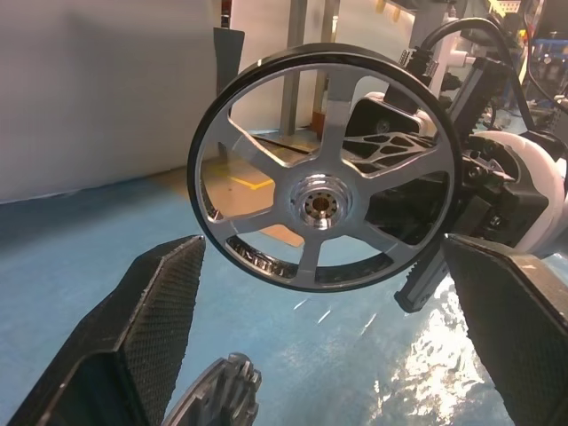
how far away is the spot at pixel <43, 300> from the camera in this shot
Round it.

31 centimetres

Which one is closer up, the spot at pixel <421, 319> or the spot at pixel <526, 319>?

The spot at pixel <526, 319>

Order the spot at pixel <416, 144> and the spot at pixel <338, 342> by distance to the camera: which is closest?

The spot at pixel <416, 144>

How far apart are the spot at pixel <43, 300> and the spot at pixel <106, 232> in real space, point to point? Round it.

14 centimetres

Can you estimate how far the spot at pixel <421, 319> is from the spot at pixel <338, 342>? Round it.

9 centimetres

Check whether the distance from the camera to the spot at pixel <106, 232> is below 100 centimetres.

Yes

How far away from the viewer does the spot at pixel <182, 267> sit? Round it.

9 centimetres

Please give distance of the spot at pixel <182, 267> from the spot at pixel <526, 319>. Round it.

8 centimetres

